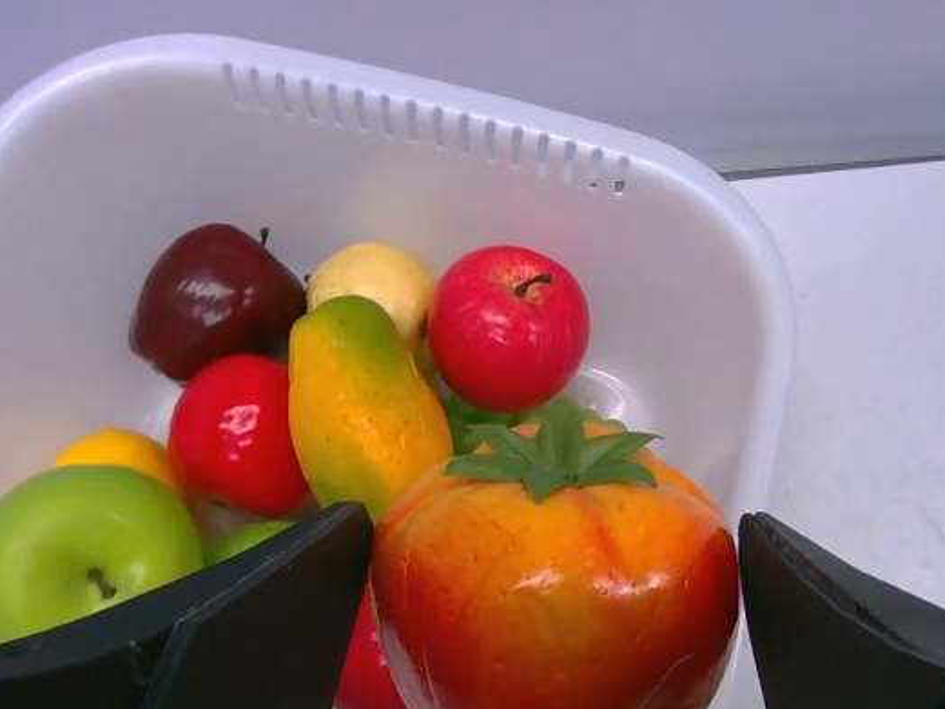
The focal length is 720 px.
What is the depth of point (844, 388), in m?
0.43
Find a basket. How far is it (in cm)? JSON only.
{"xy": [454, 136], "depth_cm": 31.3}
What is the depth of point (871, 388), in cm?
43.4
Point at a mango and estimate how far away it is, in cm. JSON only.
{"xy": [363, 405], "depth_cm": 29.8}
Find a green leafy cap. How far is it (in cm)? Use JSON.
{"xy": [555, 456], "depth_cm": 14.2}
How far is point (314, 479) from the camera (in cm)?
30.5
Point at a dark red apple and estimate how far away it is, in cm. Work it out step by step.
Pixel: (213, 300)
Edges: (176, 382), (257, 240)
Apparent span = √((257 - 176)² + (382 - 240)²) = 163 px
True span ≈ 8.6 cm
Distance = focal length × true span / apparent span = 720 × 8.6 / 163 = 38.0 cm
